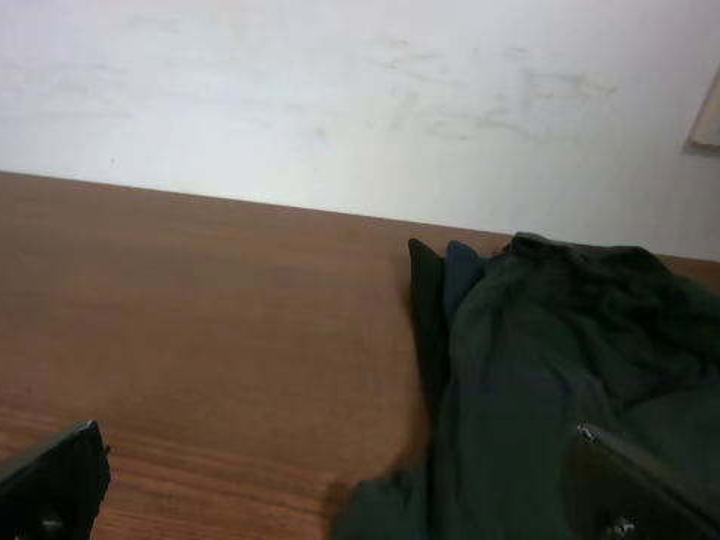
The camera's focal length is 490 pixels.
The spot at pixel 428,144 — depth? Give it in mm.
It's 587 mm away.
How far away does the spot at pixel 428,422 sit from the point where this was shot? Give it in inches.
The spot at pixel 428,422 sits about 13 in away.
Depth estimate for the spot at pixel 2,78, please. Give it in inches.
That's 22 in.
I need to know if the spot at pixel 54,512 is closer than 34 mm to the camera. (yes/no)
No
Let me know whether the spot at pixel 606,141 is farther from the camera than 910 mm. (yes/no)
No
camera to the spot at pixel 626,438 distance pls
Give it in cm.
29 cm or so.
